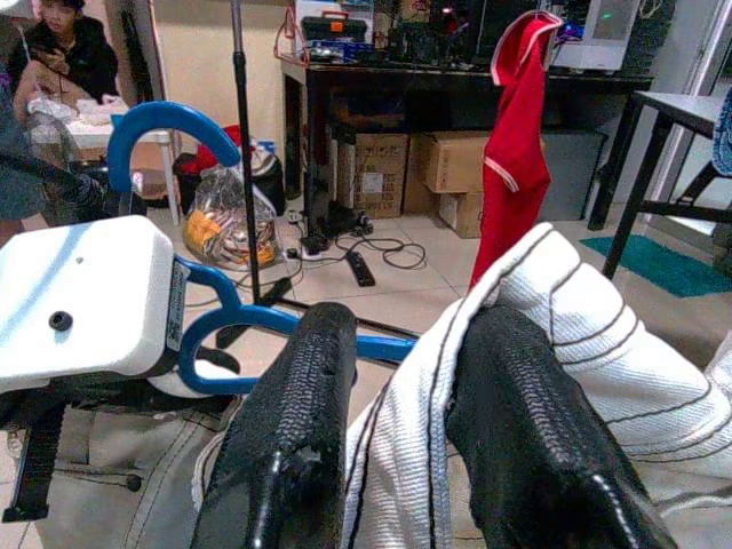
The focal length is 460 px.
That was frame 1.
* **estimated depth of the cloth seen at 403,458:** 10.3cm
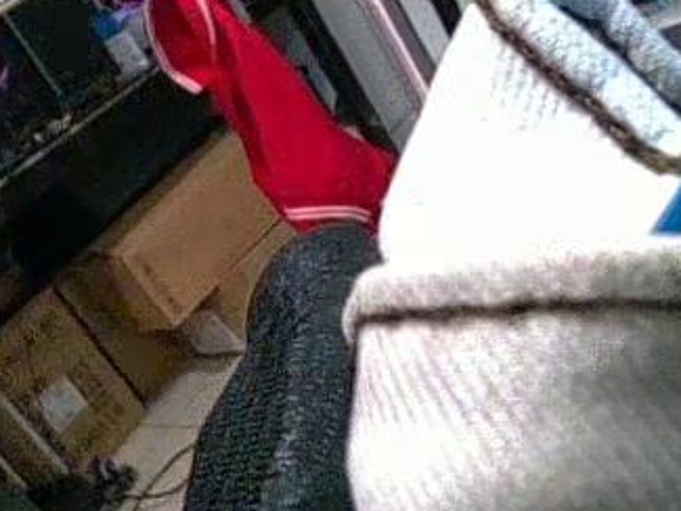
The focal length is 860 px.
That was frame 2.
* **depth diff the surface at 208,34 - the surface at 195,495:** 78.6cm
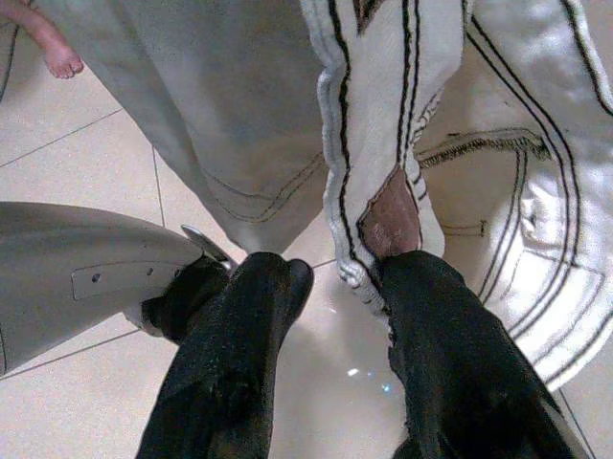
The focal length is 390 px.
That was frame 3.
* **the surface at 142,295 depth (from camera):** 30.7cm
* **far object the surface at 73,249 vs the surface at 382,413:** the surface at 382,413
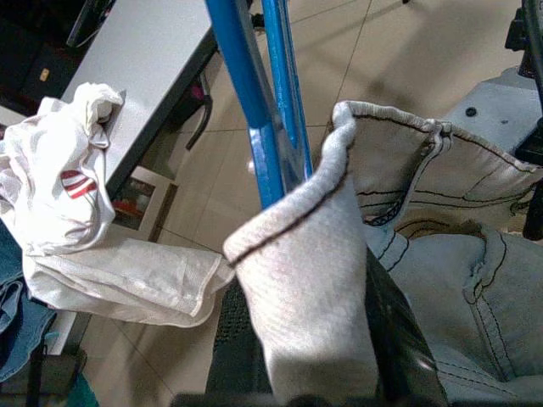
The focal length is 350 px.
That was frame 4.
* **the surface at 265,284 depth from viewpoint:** 6.3cm
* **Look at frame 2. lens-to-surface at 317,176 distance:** 85.5cm
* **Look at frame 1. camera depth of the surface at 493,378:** 7.7cm
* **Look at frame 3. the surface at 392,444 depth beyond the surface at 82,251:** 34.9cm
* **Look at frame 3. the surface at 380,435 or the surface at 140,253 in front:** the surface at 140,253
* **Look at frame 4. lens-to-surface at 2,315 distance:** 50.3cm
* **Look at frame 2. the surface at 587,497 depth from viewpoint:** 6.9cm
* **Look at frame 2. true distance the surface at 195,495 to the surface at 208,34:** 83.2cm
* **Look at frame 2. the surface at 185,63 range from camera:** 89.2cm
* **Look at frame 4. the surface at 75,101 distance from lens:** 52.6cm
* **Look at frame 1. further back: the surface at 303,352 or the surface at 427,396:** the surface at 427,396
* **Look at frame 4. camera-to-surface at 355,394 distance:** 6.6cm
